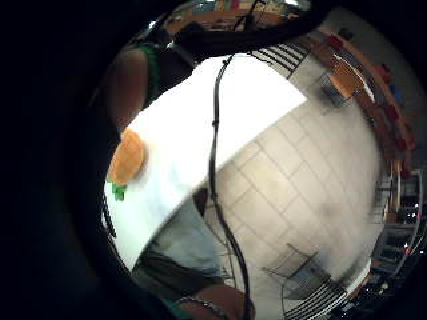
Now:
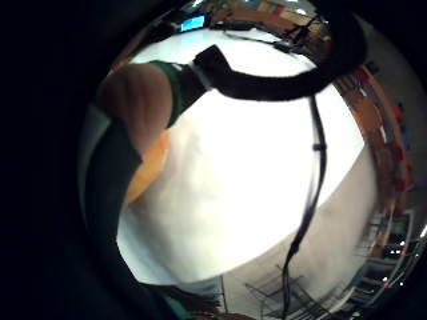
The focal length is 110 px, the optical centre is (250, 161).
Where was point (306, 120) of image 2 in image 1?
[199, 140]
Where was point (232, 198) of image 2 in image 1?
[155, 174]
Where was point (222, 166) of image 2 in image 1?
[154, 160]
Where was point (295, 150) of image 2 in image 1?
[182, 158]
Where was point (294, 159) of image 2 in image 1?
[180, 163]
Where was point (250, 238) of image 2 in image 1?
[157, 194]
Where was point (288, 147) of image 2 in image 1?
[179, 156]
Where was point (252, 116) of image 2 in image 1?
[170, 138]
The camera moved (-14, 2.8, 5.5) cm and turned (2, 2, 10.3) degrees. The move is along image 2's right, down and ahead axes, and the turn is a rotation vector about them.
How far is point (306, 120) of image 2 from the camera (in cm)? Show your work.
Match in image 1: (199, 140)
Lens distortion: too large to triangulate
Depth ≈ 9.3 cm
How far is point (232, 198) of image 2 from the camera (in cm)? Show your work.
Match in image 1: (155, 174)
Lens distortion: too large to triangulate
Depth ≈ 7.0 cm
